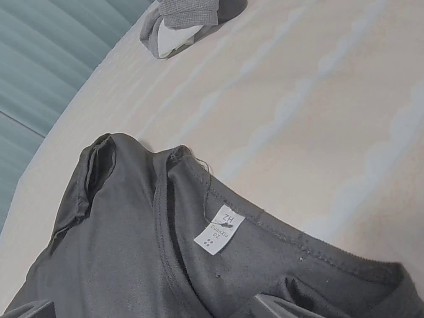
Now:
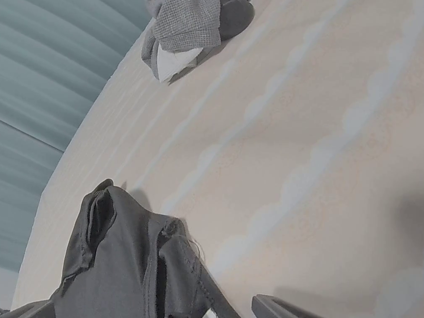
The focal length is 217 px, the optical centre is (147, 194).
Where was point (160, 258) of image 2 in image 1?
[169, 178]
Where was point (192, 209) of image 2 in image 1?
[197, 140]
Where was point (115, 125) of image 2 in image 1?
[109, 100]
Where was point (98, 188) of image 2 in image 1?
[97, 141]
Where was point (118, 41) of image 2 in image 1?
[107, 33]
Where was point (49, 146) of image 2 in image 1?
[32, 131]
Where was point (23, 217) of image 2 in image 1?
out of view
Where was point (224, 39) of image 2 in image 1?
[220, 22]
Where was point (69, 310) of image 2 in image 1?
[59, 265]
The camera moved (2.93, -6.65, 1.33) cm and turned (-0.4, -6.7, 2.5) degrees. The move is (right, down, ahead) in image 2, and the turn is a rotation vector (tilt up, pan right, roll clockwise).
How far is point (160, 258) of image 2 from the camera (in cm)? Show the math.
Same point in image 1: (169, 178)
Lens distortion: small
Corrected for the turn = (169, 178) rotated by (0.4, 6.7, -2.5) degrees = (194, 175)
Disparity in y = 175 - 258 = -83 px
Pixels from centre = 175 - 194 = -19 px
Depth = (focal length * move down - pixels from centre * move ahead) / disparity = (217 * (-6.65) - (-19) * 1.33) / (-83) = (-1443.05 - (-25.27)) / (-83) = -1417.78 / (-83) = 17.1 cm
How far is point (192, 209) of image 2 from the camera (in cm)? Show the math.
Same point in image 1: (197, 140)
Lens distortion: small
Corrected for the turn = (197, 140) rotated by (0.4, 6.7, -2.5) degrees = (222, 134)
Disparity in y = 134 - 209 = -75 px
Pixels from centre = 134 - 194 = -60 px
Depth = (focal length * move down - pixels from centre * move ahead) / disparity = (217 * (-6.65) - (-60) * 1.33) / (-75) = (-1443.05 - (-79.8)) / (-75) = -1363.25 / (-75) = 18.2 cm
